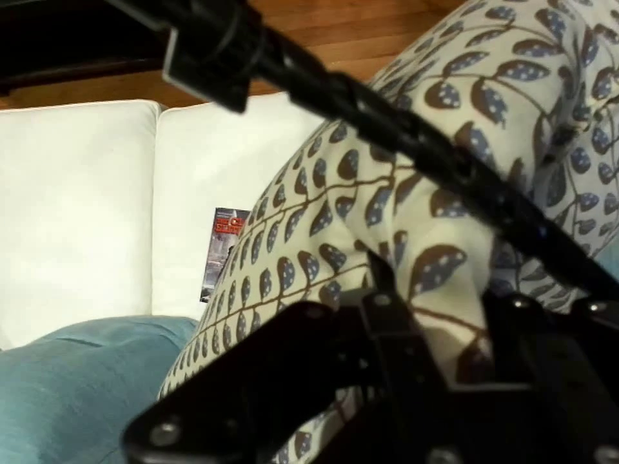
Which has the lower depth value, pixel (149, 163) or pixel (68, 387)?
Answer:
Pixel (68, 387).
Calculate the distance from pixel (560, 368) to pixel (149, 163).
Answer:
95.7 cm.
Is pixel (124, 291) nearer the camera than pixel (560, 368) is? (Y/N)
Answer:
N.
Say which is more distant from the camera: pixel (191, 136) or pixel (327, 33).
Answer:
Pixel (327, 33).
How far away from the viewer does pixel (66, 77) sit?
Answer:
169.1 cm.
